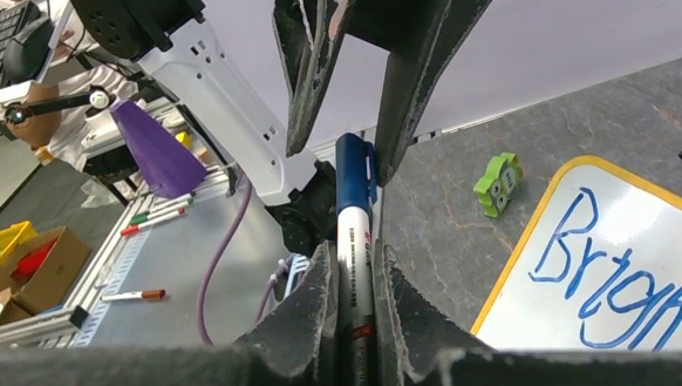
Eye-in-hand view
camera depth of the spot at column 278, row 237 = 759 millimetres.
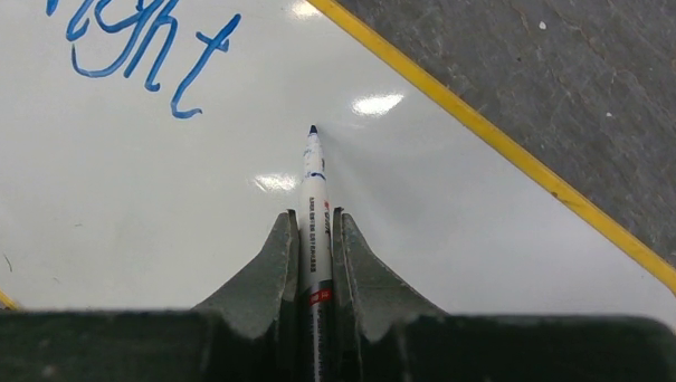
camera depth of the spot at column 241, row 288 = 85 millimetres.
